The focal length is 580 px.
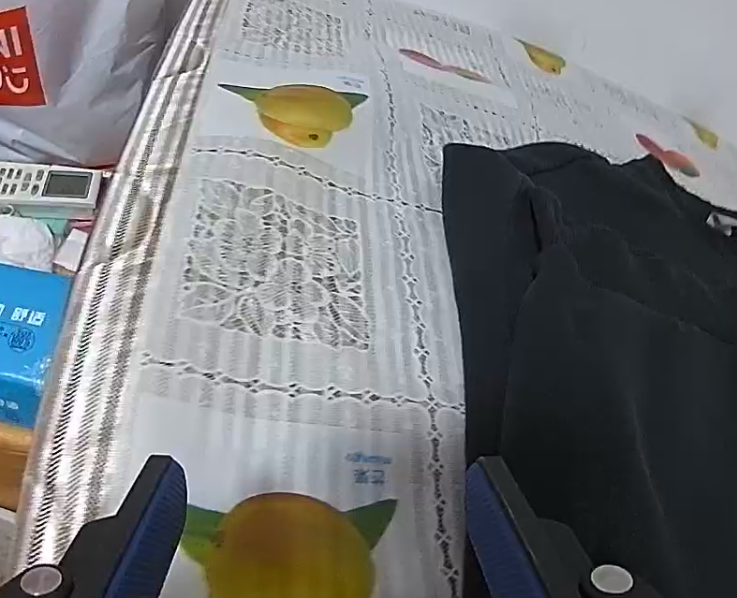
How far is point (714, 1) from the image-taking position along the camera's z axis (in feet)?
1.64

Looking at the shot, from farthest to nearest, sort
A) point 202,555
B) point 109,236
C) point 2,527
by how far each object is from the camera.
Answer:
point 2,527
point 109,236
point 202,555

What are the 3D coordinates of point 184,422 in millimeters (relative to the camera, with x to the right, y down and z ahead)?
(-61, 41, 182)

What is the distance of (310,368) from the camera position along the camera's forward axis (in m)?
0.21

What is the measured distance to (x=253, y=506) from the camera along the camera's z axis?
0.565ft

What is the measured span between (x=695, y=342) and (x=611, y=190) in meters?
0.12

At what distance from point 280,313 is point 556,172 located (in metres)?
0.21

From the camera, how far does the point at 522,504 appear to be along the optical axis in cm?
9.4

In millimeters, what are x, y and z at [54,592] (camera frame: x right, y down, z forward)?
(-44, 42, 65)

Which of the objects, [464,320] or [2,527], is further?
[2,527]

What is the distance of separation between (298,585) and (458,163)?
0.22m

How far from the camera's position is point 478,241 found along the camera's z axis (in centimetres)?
26.7

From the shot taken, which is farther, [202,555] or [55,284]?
[55,284]

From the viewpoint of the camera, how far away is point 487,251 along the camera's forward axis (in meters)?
0.26

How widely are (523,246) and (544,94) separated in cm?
26.3

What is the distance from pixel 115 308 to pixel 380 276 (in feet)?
0.38

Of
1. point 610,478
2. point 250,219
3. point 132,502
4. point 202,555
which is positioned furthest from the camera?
point 250,219

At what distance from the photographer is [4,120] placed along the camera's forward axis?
0.40 m

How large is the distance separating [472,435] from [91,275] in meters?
0.16

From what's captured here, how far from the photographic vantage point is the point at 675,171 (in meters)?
0.48

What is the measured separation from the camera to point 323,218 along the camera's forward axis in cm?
26.8

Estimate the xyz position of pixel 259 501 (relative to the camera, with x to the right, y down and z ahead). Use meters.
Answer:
(-0.034, 0.065, 0.174)

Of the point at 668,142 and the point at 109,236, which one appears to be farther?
the point at 668,142
